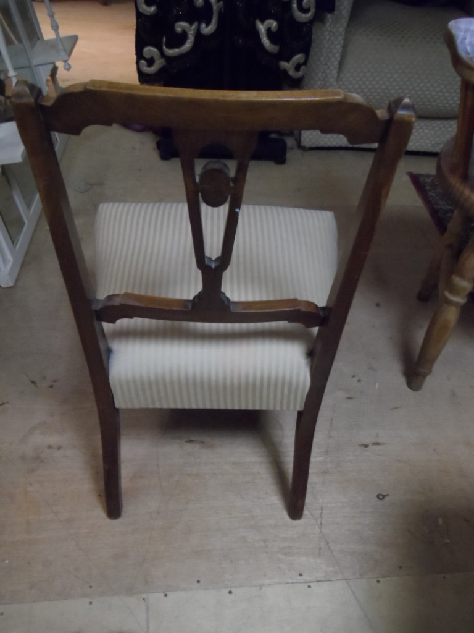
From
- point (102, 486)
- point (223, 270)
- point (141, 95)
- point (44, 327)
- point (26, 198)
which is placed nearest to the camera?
point (141, 95)

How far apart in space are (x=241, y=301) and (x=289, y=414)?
24.1 inches

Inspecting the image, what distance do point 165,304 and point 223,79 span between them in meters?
1.54

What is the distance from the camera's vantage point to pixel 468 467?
114 centimetres

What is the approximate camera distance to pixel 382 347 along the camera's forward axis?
1386 mm

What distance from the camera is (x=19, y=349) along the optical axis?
4.37 ft

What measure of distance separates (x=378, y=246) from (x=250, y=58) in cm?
88

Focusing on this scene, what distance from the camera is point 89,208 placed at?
1.79 meters

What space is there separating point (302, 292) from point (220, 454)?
0.52 metres

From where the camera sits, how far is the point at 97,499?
106cm

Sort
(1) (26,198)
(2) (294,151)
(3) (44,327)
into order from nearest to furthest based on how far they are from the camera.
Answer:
1. (3) (44,327)
2. (1) (26,198)
3. (2) (294,151)

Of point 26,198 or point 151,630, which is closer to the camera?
point 151,630

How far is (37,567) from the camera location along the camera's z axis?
959 millimetres

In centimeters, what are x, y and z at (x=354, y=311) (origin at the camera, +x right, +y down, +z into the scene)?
(37, -1, 148)

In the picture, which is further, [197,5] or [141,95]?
[197,5]

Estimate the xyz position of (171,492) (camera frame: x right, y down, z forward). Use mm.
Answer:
(-149, 399, 1072)

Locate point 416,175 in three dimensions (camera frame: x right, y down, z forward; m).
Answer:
(0.77, -0.60, 2.02)

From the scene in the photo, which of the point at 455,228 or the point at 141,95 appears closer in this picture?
the point at 141,95

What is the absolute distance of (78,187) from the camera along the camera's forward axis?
1.89m

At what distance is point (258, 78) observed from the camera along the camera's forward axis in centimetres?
188

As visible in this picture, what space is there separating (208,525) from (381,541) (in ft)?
1.23

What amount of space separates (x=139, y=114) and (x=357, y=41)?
1728 mm

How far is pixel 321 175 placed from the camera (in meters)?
2.02
